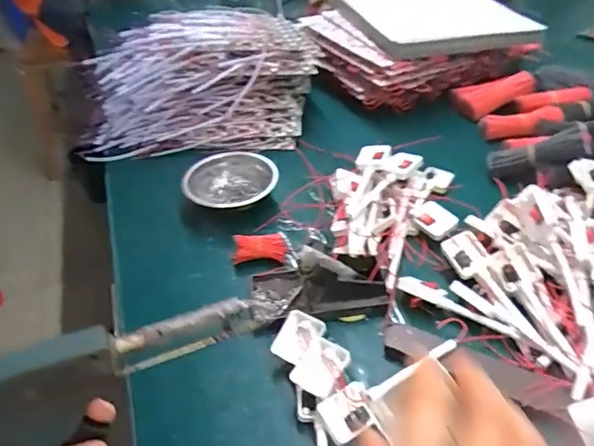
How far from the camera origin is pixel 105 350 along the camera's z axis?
28.1 centimetres

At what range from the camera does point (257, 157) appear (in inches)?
28.09

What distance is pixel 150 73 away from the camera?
742mm

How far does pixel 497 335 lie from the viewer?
19.22 inches

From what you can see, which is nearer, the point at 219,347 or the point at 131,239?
the point at 219,347

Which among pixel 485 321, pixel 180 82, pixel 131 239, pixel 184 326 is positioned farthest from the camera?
pixel 180 82

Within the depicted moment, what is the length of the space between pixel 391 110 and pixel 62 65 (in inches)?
49.22

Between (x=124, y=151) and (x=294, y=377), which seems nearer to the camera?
(x=294, y=377)

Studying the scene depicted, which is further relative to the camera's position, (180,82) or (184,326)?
(180,82)

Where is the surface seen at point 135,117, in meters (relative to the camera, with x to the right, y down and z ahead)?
(-0.261, -0.170, 0.788)

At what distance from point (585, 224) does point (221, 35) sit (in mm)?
572

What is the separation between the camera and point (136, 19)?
793mm

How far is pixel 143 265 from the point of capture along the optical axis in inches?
24.07

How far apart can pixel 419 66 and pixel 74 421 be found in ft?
2.338

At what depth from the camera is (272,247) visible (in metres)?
0.586

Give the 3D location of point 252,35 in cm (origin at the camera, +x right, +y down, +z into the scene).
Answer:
(-7.1, -29.6, 77.1)

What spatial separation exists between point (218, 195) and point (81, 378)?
44.8cm

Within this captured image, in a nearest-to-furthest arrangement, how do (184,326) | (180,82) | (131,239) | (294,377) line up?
(184,326)
(294,377)
(131,239)
(180,82)

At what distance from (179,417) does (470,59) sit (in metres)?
0.726

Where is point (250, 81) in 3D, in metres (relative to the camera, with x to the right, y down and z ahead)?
(-0.074, -0.225, 0.777)

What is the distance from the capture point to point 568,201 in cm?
61.0

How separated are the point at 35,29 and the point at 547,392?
185.5 cm

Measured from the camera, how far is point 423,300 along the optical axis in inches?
20.45
